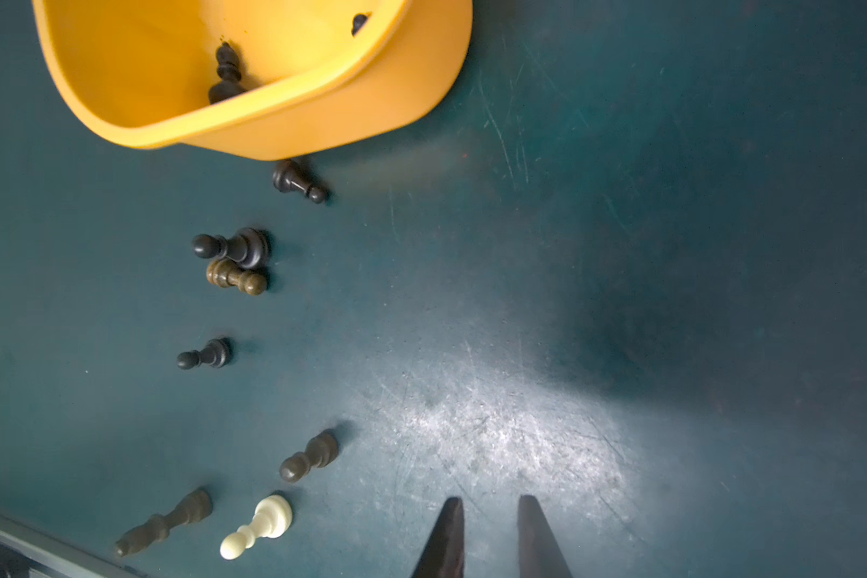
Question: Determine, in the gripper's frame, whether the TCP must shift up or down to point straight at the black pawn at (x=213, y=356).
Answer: down

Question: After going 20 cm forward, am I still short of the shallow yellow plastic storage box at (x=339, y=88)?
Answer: nope

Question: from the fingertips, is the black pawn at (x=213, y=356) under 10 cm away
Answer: nope

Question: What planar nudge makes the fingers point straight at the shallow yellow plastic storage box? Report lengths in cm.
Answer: left by 4.5 cm, up by 9.7 cm

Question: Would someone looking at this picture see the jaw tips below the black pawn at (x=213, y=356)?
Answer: yep

